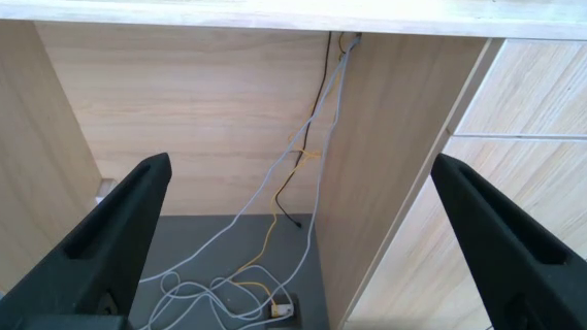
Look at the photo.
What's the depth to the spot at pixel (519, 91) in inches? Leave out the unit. 14.8
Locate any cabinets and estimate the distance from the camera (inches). (527, 99), 15.1 inches
